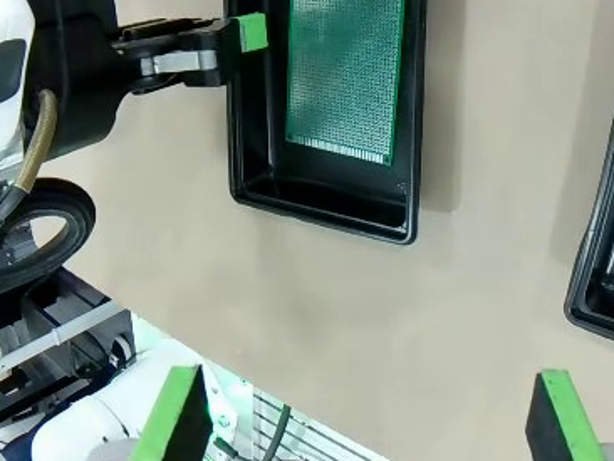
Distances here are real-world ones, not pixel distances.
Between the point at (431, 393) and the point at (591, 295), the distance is 5.9 in.
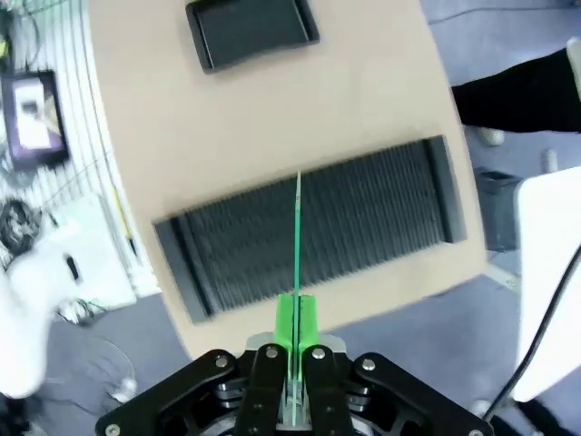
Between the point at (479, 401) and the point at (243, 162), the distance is 87.3 in.
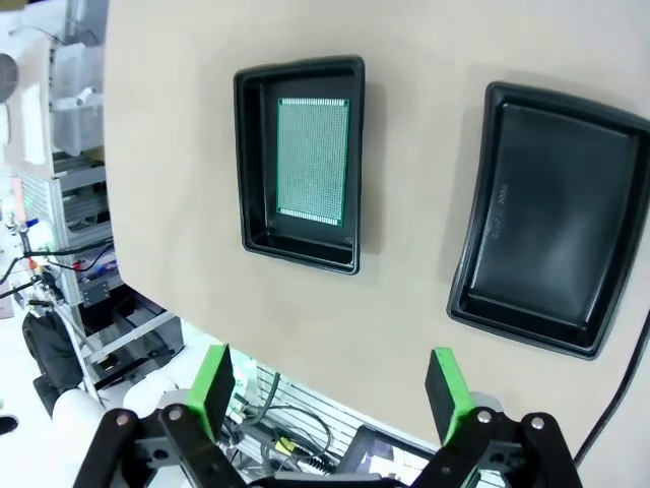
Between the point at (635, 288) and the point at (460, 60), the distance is 9.3 in.
